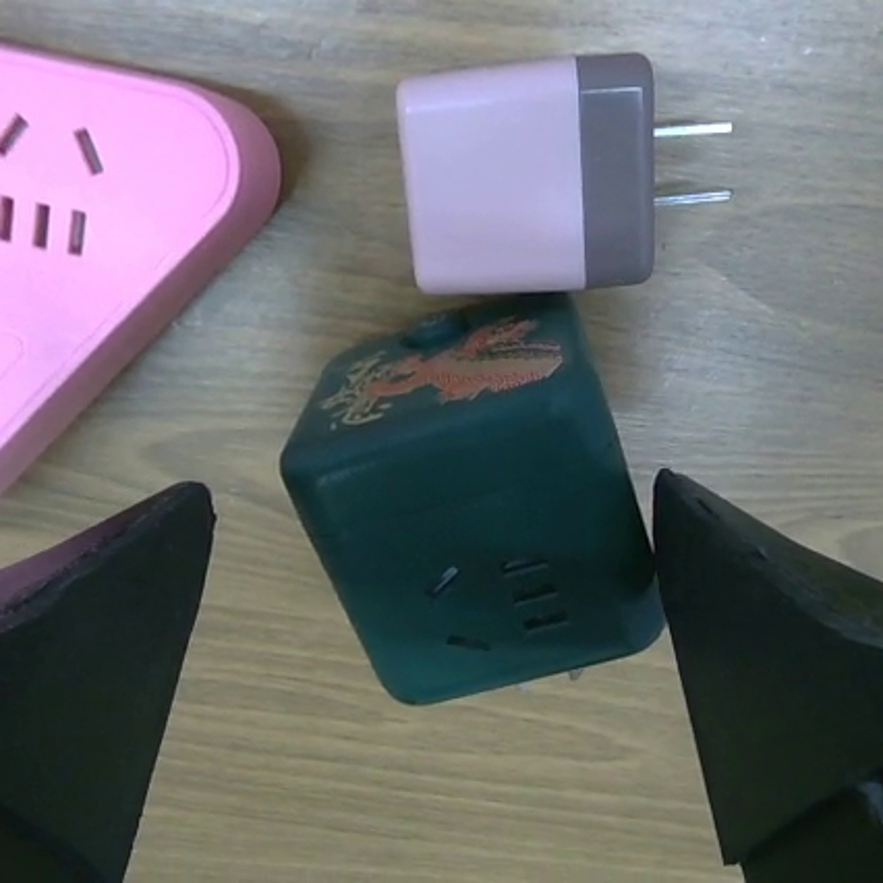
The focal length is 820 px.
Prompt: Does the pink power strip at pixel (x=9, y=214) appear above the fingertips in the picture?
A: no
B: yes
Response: B

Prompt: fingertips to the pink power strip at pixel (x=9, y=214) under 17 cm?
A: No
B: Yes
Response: B

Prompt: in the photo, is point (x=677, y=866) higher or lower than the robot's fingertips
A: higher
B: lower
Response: B

